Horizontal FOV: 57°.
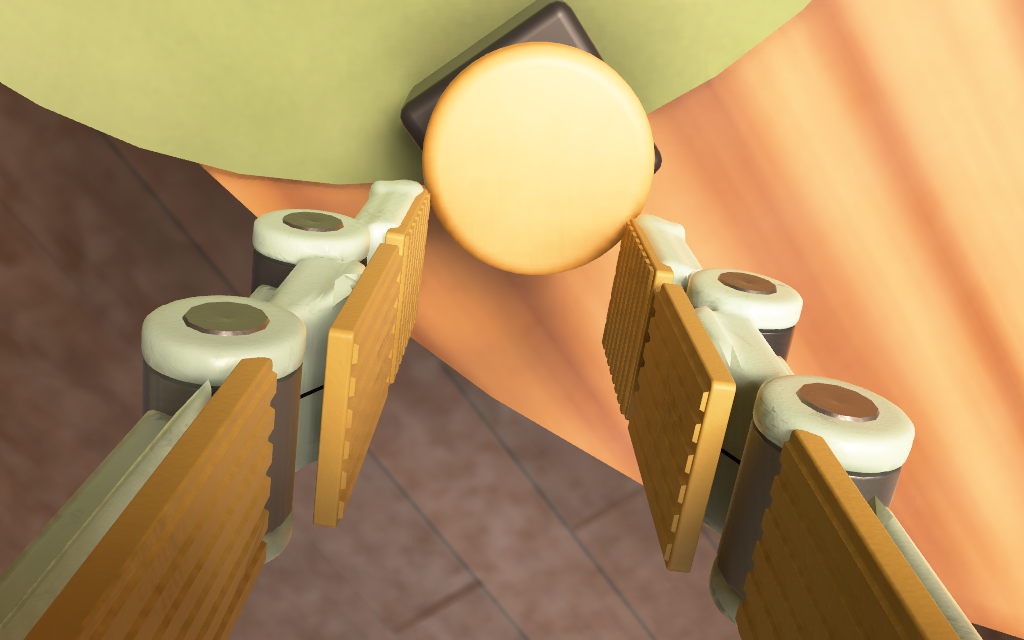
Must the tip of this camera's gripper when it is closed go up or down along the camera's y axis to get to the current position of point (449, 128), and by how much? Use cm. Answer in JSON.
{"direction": "up", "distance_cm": 3.7}

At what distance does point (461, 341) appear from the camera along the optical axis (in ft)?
0.988

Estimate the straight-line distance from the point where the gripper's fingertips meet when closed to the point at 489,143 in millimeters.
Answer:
36

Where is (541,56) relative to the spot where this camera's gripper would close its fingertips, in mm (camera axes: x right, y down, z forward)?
(5, -52, 1)

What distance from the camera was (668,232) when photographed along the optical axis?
0.675 ft

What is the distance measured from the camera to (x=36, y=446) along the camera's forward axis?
1.147 m

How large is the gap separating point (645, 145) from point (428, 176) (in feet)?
0.158

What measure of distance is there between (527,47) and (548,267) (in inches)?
1.92

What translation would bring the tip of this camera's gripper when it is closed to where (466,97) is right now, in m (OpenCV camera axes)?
(-0.011, -0.044, 0.003)

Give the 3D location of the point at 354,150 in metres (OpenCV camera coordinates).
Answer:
(-0.045, -0.048, 0.269)

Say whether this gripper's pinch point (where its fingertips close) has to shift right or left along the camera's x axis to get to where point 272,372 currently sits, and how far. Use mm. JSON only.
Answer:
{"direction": "left", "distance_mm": 32}

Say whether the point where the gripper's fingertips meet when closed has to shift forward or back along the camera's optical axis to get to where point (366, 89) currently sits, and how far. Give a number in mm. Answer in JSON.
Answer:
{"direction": "forward", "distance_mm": 62}

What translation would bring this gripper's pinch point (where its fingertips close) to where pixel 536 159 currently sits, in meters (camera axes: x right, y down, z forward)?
(0.004, -0.031, 0.008)

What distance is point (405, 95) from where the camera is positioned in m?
0.263

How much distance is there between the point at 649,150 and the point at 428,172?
4.9 centimetres

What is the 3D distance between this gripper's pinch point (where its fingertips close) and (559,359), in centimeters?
10.6

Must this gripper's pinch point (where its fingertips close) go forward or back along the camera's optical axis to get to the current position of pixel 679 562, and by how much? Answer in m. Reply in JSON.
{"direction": "back", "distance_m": 0.057}

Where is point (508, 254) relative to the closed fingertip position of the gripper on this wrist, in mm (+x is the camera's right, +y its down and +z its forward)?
(-2, -11, 16)

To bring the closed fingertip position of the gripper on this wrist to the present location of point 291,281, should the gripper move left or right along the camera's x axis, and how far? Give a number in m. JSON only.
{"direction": "left", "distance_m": 0.036}

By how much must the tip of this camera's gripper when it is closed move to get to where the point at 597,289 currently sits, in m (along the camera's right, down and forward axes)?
(0.025, -0.006, 0.095)
